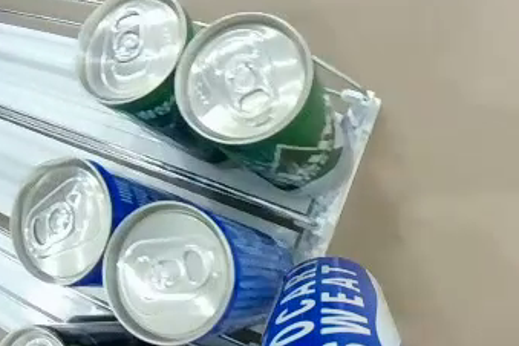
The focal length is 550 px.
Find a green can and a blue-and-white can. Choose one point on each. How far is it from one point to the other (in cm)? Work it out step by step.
Green can: at (248, 89), depth ≈ 19.4 cm
Blue-and-white can: at (71, 204), depth ≈ 19.9 cm
Gap in the image plane ≈ 8.3 cm
Depth gap = 19.9 - 19.4 = 0.5 cm
Straight-line distance = √(gap in the image plane² + depth gap²) = √(8.3² + 0.5²) = 8.3 cm
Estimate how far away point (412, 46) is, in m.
0.331
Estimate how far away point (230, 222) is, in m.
0.212
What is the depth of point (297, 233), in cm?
32.5
